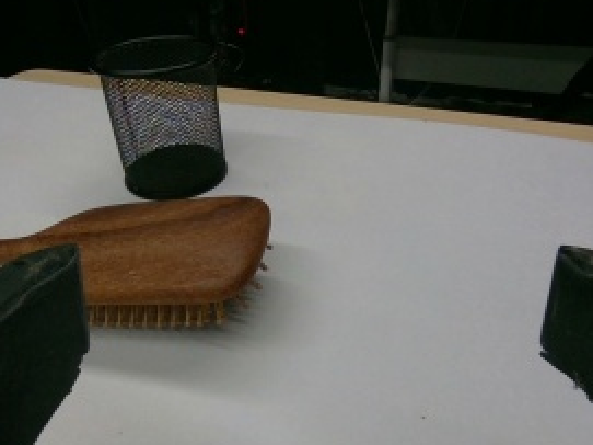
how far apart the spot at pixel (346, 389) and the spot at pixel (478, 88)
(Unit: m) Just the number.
1.991
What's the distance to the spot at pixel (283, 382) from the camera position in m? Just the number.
0.221
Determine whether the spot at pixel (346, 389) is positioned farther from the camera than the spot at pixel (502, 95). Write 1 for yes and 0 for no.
0
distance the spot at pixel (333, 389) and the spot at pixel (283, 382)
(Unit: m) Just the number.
0.023
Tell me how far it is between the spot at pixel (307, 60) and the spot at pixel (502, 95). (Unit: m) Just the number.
0.808
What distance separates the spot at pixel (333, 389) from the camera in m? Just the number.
0.218
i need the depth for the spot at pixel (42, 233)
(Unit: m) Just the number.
0.258
